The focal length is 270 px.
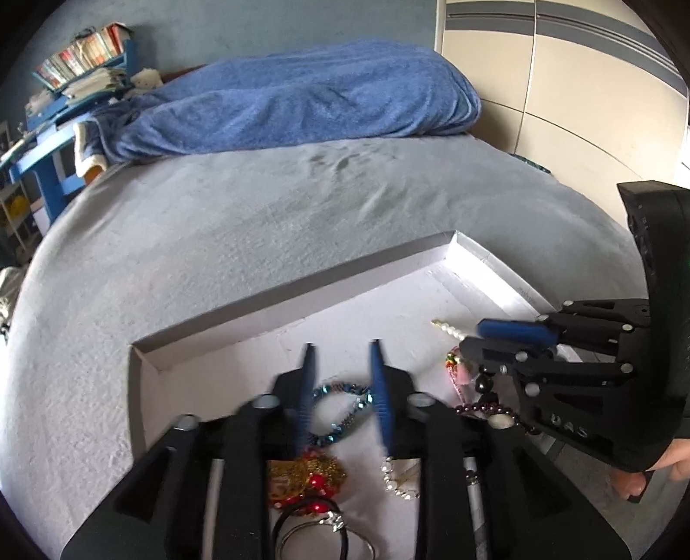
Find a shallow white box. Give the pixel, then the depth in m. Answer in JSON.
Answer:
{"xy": [301, 298], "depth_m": 0.190}

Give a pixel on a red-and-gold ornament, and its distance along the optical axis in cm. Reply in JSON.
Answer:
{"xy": [310, 478], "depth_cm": 10.9}

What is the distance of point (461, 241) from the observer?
0.236 meters

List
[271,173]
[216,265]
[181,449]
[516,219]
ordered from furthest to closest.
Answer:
[271,173], [516,219], [216,265], [181,449]

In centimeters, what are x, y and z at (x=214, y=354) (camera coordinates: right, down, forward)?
(-9.4, 5.4, 17.2)

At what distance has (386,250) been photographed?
0.211m

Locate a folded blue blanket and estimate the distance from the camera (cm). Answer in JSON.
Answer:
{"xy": [301, 99], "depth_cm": 64.7}

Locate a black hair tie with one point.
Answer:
(318, 528)

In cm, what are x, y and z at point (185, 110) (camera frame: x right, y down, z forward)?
(-46.8, -50.3, 56.7)

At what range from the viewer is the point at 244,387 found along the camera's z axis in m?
0.157

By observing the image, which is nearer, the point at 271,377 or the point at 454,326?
the point at 271,377

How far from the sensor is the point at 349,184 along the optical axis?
0.403 meters

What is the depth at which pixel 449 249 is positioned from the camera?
0.809 ft

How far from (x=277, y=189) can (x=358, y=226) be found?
15.9 centimetres

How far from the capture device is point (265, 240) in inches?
11.34

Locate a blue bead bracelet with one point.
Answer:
(340, 428)

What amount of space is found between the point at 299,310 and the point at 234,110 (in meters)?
0.731

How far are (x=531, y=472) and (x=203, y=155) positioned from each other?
80.6 cm

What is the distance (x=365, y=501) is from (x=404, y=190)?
1.327 ft

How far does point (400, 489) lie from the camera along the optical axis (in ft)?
0.359

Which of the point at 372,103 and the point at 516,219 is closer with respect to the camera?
the point at 516,219

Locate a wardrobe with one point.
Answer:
(561, 86)

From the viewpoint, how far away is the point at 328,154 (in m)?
0.549
